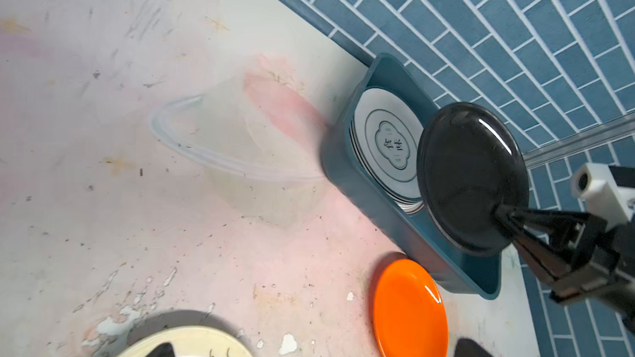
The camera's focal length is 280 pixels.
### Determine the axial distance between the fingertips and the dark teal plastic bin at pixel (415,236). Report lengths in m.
0.25 m

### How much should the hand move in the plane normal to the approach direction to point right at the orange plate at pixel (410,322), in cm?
right: 14 cm, down: 25 cm

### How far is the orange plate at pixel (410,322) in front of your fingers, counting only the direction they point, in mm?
217 mm

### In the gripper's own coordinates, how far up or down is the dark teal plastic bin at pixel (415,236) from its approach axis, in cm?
down: 14 cm

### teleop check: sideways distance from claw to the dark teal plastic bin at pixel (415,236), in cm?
right: 14 cm

